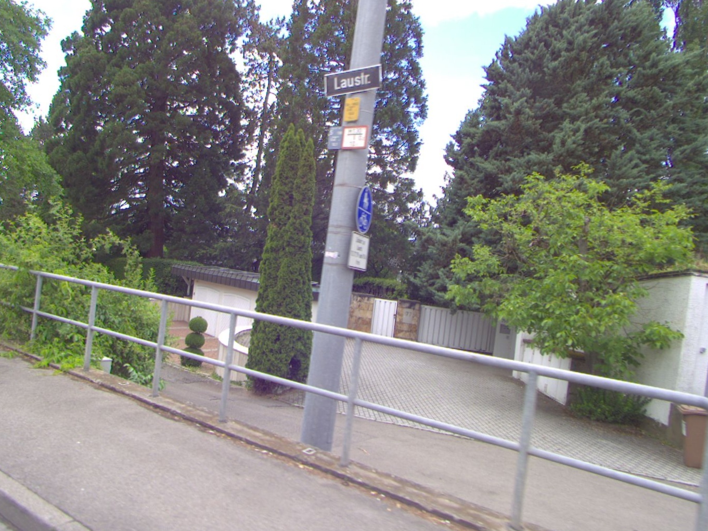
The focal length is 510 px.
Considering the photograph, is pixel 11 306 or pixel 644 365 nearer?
pixel 11 306

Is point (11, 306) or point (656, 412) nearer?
point (11, 306)

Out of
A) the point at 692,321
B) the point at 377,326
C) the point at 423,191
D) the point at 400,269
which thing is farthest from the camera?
the point at 400,269

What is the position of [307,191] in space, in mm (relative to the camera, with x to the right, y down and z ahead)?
(-1068, -1583, 11441)

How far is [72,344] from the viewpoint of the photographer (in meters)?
6.52

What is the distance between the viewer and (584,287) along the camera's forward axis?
11469mm

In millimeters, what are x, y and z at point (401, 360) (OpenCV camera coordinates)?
(1508, 2952, 16646)

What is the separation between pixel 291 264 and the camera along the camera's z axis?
11348 mm

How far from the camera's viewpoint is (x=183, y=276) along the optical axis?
26.8 m

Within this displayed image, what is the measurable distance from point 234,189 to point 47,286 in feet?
95.3

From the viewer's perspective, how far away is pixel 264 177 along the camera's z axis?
27225mm

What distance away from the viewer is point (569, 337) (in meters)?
10.5

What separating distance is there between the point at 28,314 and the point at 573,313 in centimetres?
960

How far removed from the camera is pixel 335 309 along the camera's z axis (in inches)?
181

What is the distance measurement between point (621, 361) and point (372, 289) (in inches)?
579

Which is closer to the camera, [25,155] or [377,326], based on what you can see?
[25,155]

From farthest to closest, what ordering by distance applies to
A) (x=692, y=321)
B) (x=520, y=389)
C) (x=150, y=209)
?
(x=150, y=209) > (x=520, y=389) > (x=692, y=321)

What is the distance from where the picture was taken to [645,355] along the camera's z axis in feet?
36.7

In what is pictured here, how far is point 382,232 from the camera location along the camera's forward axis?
28.5 meters

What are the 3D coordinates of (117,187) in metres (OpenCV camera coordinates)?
(-16.66, -5.28, 34.91)

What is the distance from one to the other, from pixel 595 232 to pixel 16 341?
11.2 metres

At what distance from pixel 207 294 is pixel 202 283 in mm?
931

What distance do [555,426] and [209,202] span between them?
23.8m
